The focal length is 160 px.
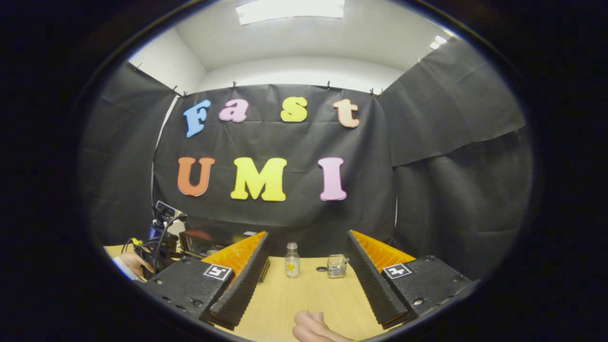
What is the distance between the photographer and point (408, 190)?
31.35 inches

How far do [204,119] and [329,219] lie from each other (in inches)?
48.38

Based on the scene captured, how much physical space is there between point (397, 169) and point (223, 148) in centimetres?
122.0

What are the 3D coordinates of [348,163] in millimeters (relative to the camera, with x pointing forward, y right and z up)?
(986, 289, 83)

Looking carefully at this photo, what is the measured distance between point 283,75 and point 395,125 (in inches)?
44.02

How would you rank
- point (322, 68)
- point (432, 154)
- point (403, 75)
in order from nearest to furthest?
point (432, 154)
point (403, 75)
point (322, 68)

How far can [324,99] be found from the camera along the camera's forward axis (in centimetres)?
112.1

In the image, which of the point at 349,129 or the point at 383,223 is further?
the point at 349,129

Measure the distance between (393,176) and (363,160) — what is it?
265 mm

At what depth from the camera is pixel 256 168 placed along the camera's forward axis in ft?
3.142

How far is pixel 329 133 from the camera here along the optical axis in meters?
1.033

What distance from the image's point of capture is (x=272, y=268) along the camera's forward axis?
1.933 ft

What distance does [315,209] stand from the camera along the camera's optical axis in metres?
0.922

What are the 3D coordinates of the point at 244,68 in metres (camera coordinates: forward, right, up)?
(1.182, -0.658, 1.319)

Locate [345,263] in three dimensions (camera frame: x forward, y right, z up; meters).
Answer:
(0.518, 0.169, -0.423)

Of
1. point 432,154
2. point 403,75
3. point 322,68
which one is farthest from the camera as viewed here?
point 322,68

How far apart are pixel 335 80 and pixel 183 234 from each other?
69.11 inches

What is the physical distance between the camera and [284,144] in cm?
101.2

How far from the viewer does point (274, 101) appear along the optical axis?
1059 mm

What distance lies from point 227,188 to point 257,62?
1614 millimetres

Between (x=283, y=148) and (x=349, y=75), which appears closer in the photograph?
(x=283, y=148)

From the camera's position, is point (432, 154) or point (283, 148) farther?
point (283, 148)

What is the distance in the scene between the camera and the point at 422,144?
68.3 centimetres
